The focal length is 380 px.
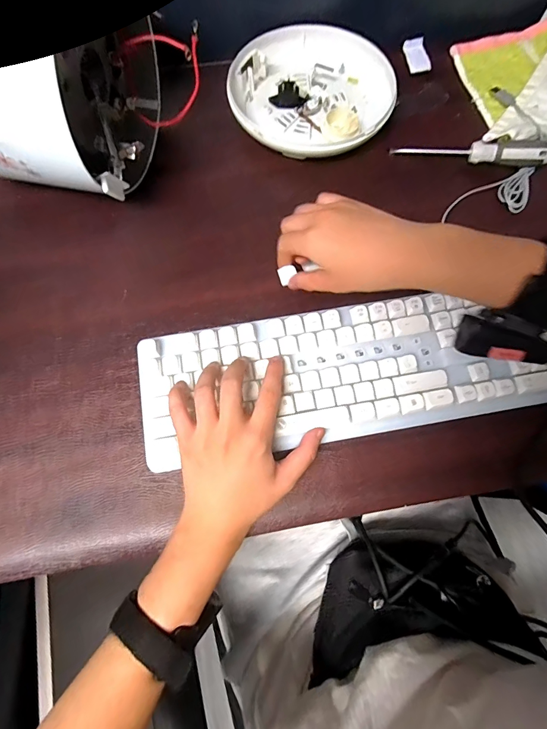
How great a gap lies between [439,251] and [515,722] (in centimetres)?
30.9

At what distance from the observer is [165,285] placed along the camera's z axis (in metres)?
0.41

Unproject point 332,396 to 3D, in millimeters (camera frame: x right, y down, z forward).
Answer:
(54, 30, 348)

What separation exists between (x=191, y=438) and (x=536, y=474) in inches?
12.83

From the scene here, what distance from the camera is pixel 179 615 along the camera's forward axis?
0.889 feet

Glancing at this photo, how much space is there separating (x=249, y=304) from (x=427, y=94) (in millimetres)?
374

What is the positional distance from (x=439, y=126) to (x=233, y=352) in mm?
399

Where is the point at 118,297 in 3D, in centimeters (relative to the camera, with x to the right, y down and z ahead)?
(-16.6, -7.1, 40.0)

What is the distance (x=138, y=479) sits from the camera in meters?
0.34

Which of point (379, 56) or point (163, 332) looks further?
point (379, 56)

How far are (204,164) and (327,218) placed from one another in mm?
235

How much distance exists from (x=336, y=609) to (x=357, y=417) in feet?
0.74

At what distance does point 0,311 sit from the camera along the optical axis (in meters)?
0.39

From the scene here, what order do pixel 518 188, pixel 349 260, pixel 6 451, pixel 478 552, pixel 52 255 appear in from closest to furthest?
pixel 349 260
pixel 6 451
pixel 52 255
pixel 518 188
pixel 478 552

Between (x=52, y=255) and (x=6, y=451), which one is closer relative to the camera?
(x=6, y=451)

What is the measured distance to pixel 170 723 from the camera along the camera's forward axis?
37.6cm

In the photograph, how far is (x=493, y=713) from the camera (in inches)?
9.87

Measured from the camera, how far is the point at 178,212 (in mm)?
420

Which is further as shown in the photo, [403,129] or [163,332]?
[403,129]

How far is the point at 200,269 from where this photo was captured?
1.358 ft

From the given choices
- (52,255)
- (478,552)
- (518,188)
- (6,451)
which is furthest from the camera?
(478,552)

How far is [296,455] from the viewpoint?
1.067ft

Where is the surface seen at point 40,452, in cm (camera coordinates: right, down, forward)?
(-21.7, 8.2, 35.0)
